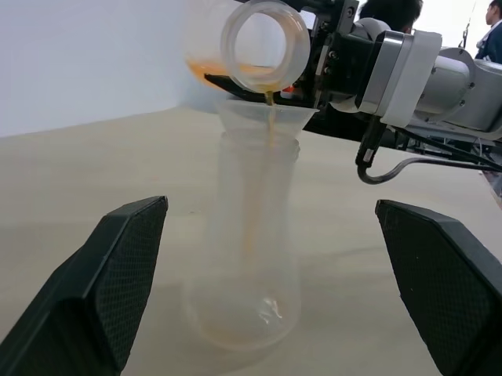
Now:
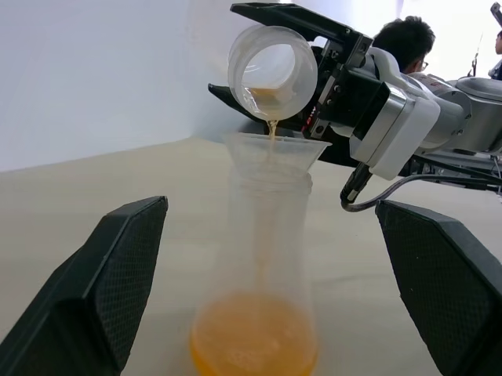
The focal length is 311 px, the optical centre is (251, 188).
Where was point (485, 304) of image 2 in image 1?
on the gripper
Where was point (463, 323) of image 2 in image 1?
on the gripper
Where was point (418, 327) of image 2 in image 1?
on the gripper
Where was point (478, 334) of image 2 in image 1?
on the gripper
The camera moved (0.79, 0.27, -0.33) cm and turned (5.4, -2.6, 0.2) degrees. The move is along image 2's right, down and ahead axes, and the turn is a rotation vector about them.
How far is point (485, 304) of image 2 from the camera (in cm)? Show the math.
In image 1: it moves with the camera, so can't triangulate
Depth by eye ≈ 5.8 cm
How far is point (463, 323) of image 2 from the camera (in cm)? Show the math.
In image 1: it moves with the camera, so can't triangulate
Depth by eye ≈ 6.2 cm
